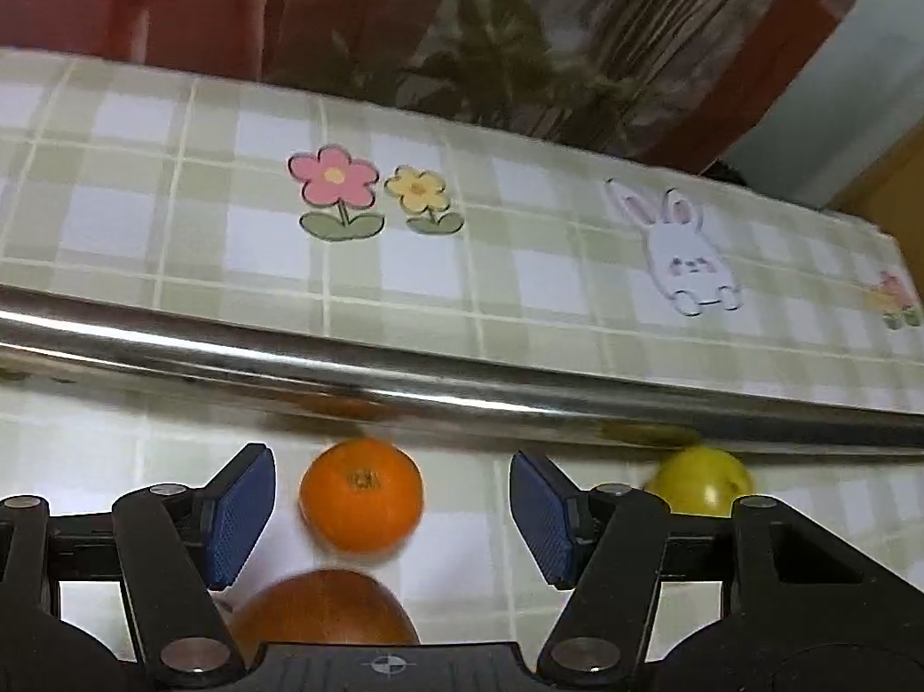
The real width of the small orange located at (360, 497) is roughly 38 millimetres.
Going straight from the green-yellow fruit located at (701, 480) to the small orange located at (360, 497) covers 134 millimetres.
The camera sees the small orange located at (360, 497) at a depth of 198 millimetres.
